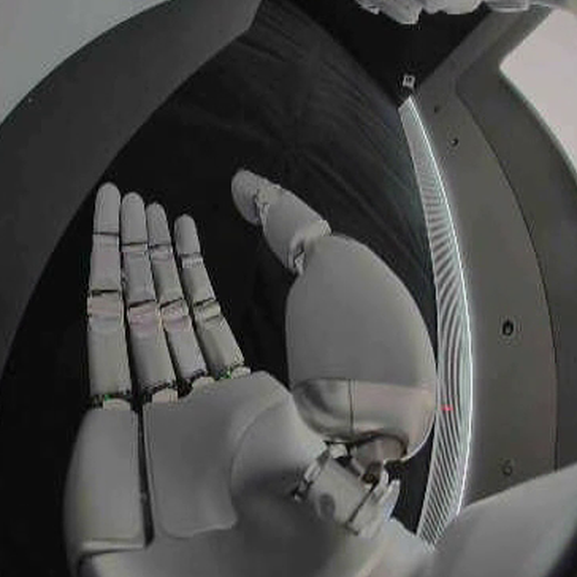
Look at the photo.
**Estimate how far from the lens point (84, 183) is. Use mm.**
The depth is 180 mm.

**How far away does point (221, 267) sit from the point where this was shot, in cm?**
Depth: 61.5 cm.

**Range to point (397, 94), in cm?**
Maybe 221.0 cm.

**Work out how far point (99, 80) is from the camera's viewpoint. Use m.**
It's about 0.115 m away.

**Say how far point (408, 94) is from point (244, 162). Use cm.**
287.0 cm

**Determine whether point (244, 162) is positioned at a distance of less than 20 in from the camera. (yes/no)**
no

